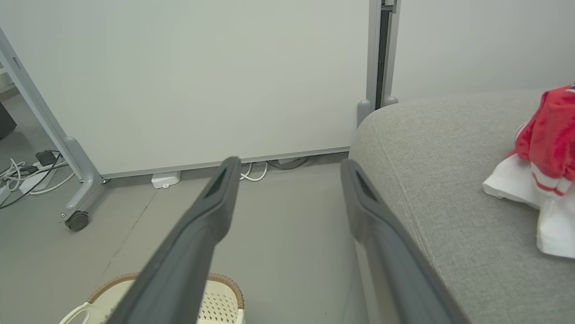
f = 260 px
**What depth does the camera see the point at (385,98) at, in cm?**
73.8 cm

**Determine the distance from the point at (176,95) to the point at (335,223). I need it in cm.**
57.9 cm

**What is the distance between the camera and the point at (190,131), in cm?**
80.2 cm

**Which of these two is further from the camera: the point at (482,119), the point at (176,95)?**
the point at (176,95)

